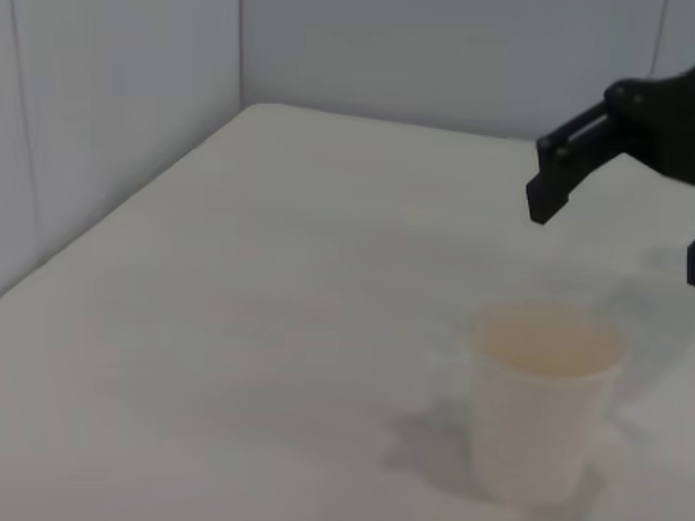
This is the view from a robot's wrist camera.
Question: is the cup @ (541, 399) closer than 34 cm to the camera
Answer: no

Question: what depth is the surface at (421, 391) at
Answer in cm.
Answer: 55.4 cm

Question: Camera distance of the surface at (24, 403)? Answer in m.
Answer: 0.514 m

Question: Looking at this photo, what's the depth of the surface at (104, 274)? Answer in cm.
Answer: 64.1 cm

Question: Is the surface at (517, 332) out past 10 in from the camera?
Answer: yes

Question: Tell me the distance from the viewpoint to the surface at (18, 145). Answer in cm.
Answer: 60.5 cm

